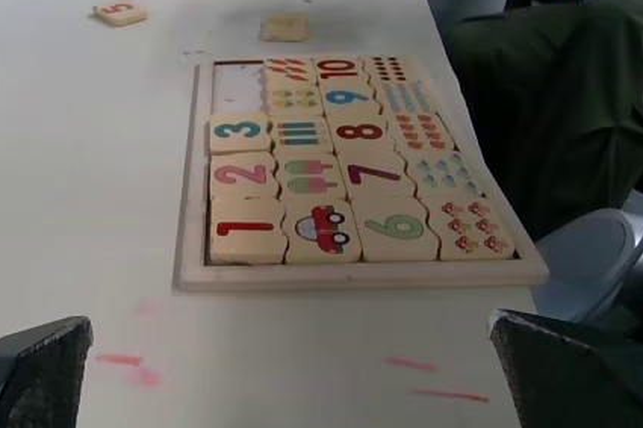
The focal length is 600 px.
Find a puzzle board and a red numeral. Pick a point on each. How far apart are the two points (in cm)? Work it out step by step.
Puzzle board: pixel (332, 174), depth ≈ 25.3 cm
Red numeral: pixel (224, 227), depth ≈ 22.5 cm
Difference across the image ≈ 5.1 cm
Depth difference = 25.3 - 22.5 = 2.8 cm
Straight-line distance = √(difference across the image² + depth difference²) = √(5.1² + 2.8²) = 5.8 cm
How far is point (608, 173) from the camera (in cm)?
62.5
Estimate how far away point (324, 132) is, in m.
0.281
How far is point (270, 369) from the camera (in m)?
0.181
